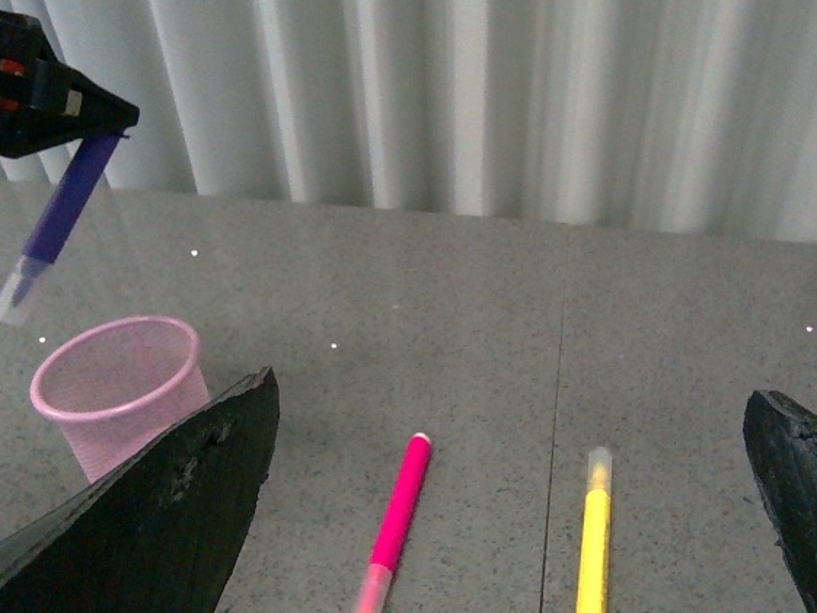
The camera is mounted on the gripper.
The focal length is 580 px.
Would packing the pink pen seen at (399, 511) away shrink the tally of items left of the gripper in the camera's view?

Yes.

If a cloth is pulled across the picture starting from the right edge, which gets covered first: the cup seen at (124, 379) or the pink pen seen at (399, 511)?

The pink pen.

